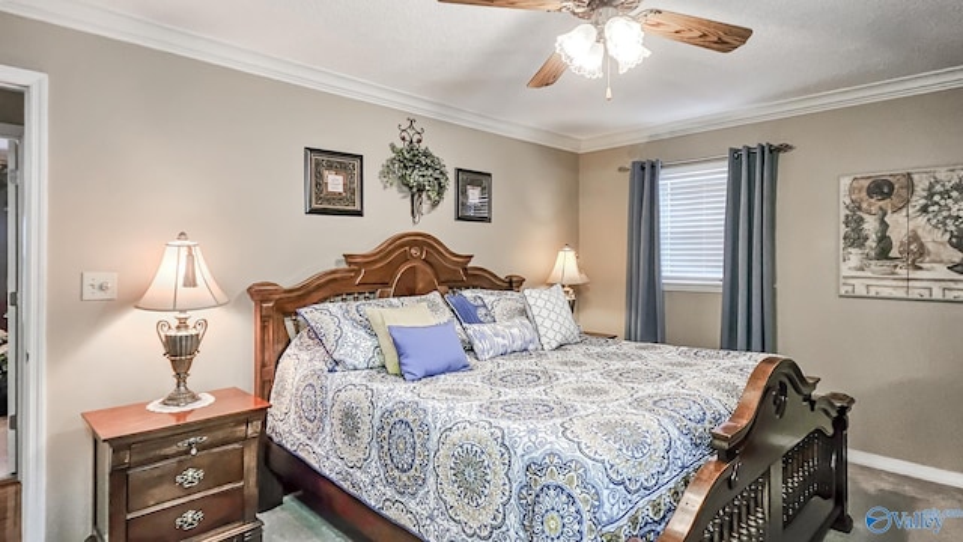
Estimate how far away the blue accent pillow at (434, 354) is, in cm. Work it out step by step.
Edge pixels: (397, 355), (460, 341)
Actual span ≈ 32.5 cm
Span in pixels = √((460 - 397)² + (355 - 341)²) = 65 px
Focal length ≈ 520 px
Depth = focal length · actual span / span in pixels = 520 · 32.5 / 65 = 260.0 cm
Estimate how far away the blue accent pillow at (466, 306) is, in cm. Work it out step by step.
Edge pixels: (453, 292), (474, 324)
Actual span ≈ 24.2 cm
Span in pixels = √((474 - 453)² + (324 - 292)²) = 38 px
Depth = focal length · actual span / span in pixels = 520 · 24.2 / 38 = 331.2 cm
